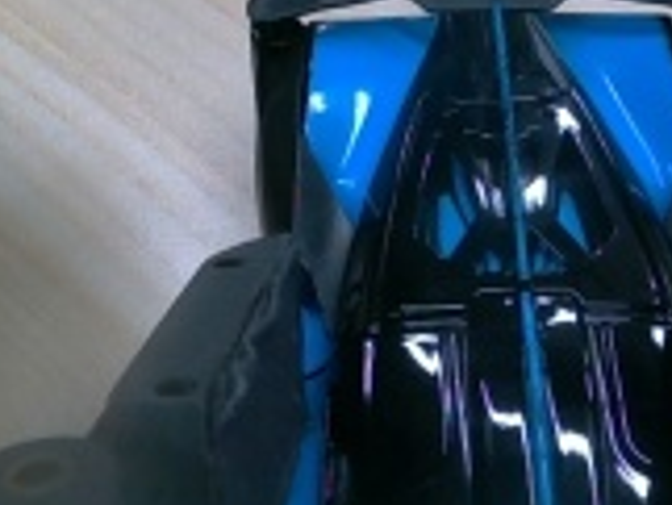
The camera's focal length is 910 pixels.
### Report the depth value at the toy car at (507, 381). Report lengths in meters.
0.081 meters

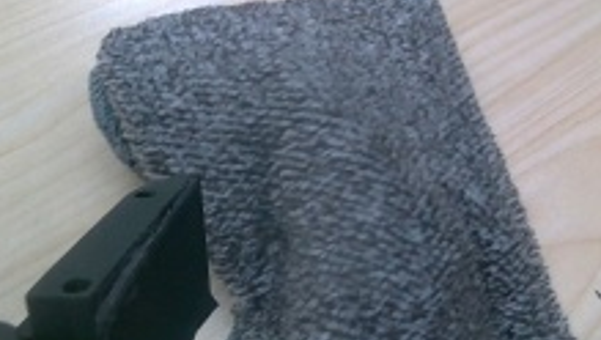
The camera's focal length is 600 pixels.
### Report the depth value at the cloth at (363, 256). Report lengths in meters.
0.110 meters

